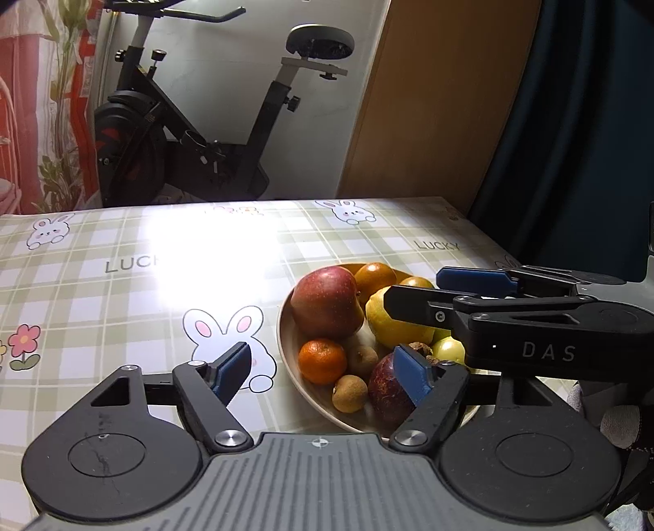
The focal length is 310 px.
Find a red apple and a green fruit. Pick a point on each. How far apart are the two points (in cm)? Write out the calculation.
Red apple: at (327, 302), depth ≈ 23.3 cm
Green fruit: at (448, 351), depth ≈ 22.7 cm
Difference in the image plane ≈ 10.6 cm
Depth difference = 23.3 - 22.7 = 0.6 cm
Total distance = √(difference in the image plane² + depth difference²) = √(10.6² + 0.6²) = 10.6 cm
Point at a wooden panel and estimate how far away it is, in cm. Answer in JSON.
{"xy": [442, 102], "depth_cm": 52.4}
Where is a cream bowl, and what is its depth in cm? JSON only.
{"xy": [286, 347], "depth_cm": 23.6}
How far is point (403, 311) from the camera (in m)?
0.16
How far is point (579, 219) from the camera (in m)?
0.40
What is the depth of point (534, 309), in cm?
10.0
